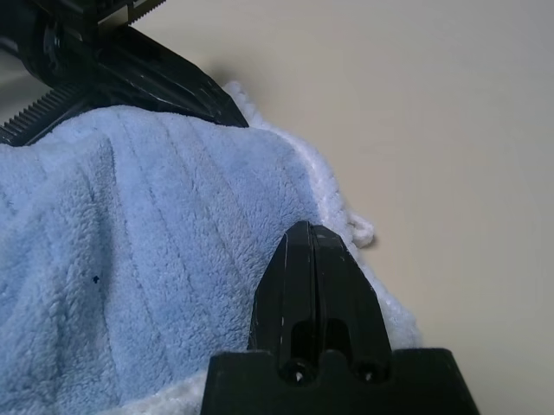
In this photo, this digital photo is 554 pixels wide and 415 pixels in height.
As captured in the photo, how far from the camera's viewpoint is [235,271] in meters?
0.113

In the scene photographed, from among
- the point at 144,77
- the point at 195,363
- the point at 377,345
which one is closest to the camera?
the point at 377,345

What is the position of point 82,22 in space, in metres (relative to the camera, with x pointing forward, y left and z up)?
(0.150, 0.085, 0.083)

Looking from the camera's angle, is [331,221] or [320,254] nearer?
[320,254]

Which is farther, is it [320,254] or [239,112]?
[239,112]

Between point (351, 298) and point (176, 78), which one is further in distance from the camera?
point (176, 78)

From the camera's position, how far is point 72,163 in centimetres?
12.0

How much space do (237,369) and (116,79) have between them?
0.532ft

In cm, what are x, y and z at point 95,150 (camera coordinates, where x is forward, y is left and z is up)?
(12.5, 6.6, 2.2)

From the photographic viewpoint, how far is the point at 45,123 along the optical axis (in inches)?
6.49

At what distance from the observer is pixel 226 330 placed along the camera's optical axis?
0.104 metres

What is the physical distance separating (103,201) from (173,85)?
0.264ft

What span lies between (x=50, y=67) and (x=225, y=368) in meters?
0.185

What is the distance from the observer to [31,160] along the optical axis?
12.7 cm

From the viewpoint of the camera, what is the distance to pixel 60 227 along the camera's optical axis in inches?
4.20

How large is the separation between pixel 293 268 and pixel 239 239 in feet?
0.104

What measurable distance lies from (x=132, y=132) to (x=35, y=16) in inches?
3.29

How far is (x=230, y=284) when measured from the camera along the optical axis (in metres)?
0.110

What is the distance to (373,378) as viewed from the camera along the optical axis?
6.6cm

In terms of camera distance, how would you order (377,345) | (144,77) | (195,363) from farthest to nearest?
(144,77) > (195,363) > (377,345)

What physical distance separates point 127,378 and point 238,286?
41 mm

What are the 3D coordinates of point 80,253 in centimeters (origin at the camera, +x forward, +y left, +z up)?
(10.5, 6.0, -1.4)

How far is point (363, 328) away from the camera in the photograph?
0.075 m
